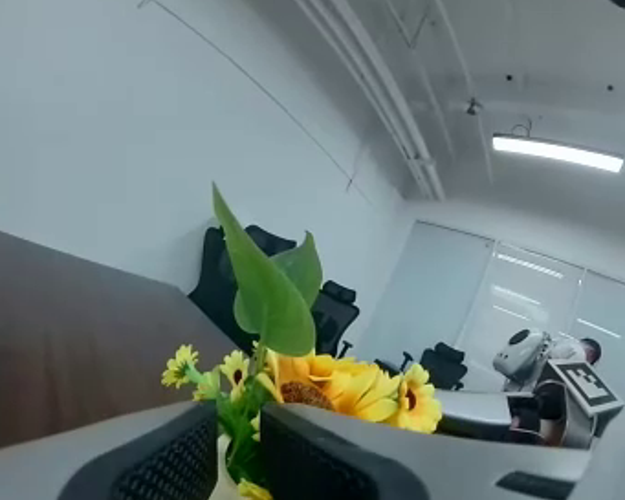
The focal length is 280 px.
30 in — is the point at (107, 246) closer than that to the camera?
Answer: no
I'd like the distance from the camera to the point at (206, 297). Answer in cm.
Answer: 150.2 cm
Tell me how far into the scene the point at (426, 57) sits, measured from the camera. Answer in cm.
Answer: 274.8 cm
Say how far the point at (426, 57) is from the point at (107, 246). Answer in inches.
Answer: 140.0 in
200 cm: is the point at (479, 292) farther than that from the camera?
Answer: yes
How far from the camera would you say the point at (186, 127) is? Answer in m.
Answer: 1.569 m
